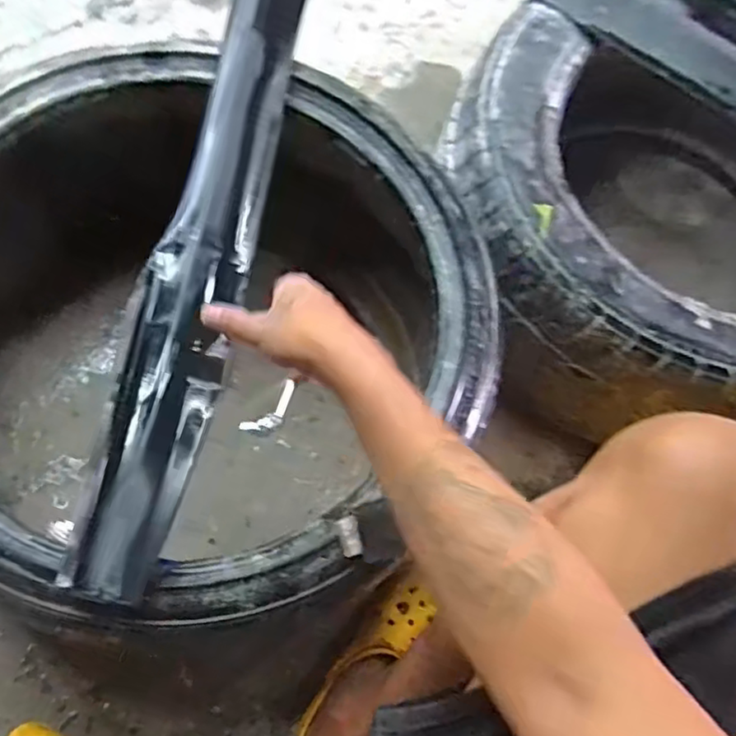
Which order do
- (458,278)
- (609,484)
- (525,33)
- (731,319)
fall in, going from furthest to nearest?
(525,33), (731,319), (458,278), (609,484)

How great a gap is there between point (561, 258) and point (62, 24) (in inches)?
33.48

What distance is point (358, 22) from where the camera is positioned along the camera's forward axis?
1.188 m

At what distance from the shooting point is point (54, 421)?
800 mm

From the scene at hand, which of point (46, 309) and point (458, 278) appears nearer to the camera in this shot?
point (458, 278)

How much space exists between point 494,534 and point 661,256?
2.935 feet

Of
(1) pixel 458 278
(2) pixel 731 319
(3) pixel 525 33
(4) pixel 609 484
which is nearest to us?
(4) pixel 609 484

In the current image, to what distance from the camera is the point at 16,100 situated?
2.227 ft

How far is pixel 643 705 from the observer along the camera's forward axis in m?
0.272

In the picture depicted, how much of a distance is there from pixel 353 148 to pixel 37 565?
0.521 meters

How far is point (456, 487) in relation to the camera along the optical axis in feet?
1.172

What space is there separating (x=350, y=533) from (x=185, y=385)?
18.2 centimetres

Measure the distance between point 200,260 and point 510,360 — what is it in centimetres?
44.3

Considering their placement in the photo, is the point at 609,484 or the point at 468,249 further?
the point at 468,249

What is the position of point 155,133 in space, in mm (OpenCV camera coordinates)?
(-283, -289, 885)

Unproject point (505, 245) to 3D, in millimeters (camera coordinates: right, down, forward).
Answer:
(133, -115, 780)

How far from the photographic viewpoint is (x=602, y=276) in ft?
2.474

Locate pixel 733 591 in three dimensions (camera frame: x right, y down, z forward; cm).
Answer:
(19.7, 13.0, 39.1)

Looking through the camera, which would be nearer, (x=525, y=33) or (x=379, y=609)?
(x=379, y=609)

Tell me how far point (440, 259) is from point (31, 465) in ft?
1.752

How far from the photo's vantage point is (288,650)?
72.9 centimetres

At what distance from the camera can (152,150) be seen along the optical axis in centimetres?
88.6

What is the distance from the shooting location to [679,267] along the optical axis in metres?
1.118
